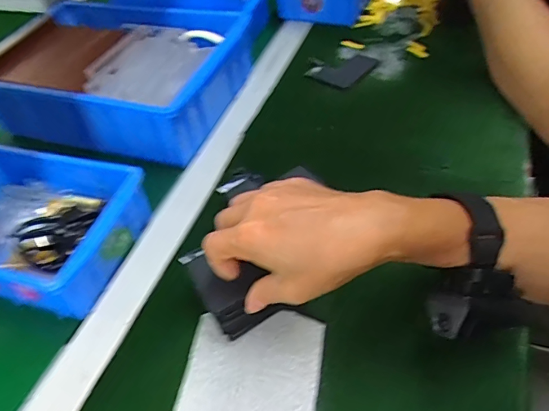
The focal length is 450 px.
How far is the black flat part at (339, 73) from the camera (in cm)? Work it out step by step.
Edge pixels: (305, 73), (377, 65)
Real span ≈ 10.1 cm
Span in the image = √((377 - 305)² + (73 - 65)²) = 72 px
Depth = focal length × real span / span in the image = 450 × 10.1 / 72 = 63.1 cm
